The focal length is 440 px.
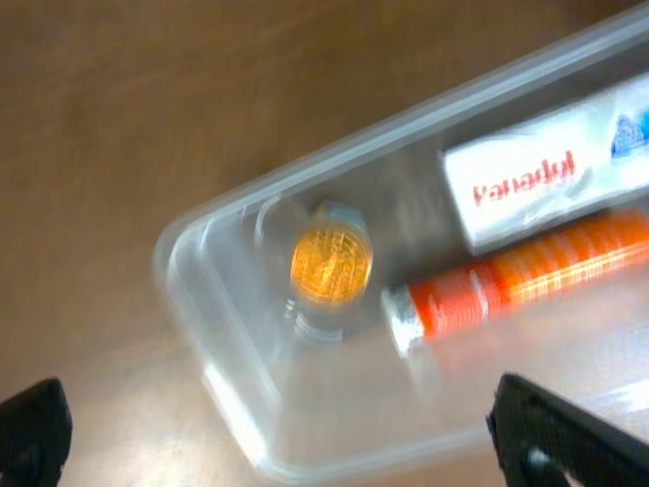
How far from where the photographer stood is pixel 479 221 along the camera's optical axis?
23.0cm

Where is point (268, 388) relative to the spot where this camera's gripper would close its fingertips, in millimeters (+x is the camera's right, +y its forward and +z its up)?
(-29, 200, -64)

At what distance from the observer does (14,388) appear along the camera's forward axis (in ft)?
1.009

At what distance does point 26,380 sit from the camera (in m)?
0.305

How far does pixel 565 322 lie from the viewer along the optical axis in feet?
0.889

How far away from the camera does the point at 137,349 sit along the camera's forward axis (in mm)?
293

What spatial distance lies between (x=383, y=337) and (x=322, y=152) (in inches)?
4.76

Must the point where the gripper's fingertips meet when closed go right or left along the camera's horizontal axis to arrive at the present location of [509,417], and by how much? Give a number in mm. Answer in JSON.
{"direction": "right", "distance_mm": 47}

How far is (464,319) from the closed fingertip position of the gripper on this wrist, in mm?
165

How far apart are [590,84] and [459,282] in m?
0.121

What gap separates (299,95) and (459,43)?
87 millimetres

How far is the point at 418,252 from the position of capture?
265mm

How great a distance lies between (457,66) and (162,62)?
6.42 inches

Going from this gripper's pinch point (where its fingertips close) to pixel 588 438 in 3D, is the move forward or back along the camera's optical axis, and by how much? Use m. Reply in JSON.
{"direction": "back", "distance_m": 0.024}

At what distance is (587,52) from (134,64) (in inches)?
9.58

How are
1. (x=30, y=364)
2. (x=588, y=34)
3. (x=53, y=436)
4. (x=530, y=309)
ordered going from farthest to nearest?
(x=30, y=364) > (x=530, y=309) > (x=588, y=34) > (x=53, y=436)

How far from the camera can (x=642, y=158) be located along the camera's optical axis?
0.704 ft

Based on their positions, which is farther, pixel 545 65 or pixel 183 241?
pixel 183 241

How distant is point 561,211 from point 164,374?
26.2 cm

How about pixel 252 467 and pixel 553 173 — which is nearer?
pixel 553 173

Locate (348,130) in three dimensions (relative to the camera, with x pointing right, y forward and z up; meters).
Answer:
(0.013, 0.249, 0.063)

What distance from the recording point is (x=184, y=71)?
245 millimetres

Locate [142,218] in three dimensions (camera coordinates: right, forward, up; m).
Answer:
(-0.115, 0.269, 0.016)

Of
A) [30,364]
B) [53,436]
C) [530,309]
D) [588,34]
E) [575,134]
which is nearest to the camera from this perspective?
[53,436]

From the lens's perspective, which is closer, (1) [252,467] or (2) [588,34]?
(2) [588,34]

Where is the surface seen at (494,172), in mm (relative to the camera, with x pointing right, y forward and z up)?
(81, 219, 34)

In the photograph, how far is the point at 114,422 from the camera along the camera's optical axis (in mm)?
309
